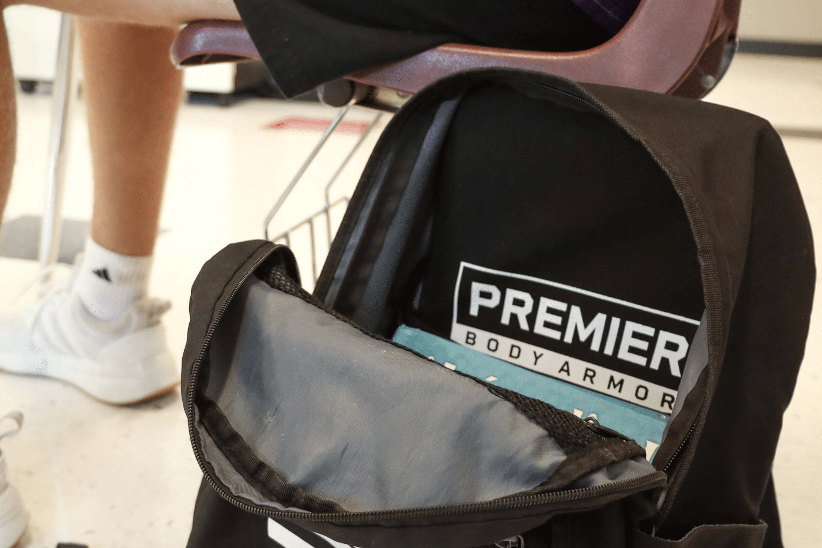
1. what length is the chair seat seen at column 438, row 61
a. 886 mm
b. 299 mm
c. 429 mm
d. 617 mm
c
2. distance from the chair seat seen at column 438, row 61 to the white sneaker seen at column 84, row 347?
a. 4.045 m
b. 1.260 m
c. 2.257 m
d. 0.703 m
d
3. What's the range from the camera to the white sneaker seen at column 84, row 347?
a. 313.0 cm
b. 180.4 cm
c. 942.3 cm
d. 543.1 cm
b
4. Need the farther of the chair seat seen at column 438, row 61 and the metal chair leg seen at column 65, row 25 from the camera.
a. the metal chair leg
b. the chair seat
a
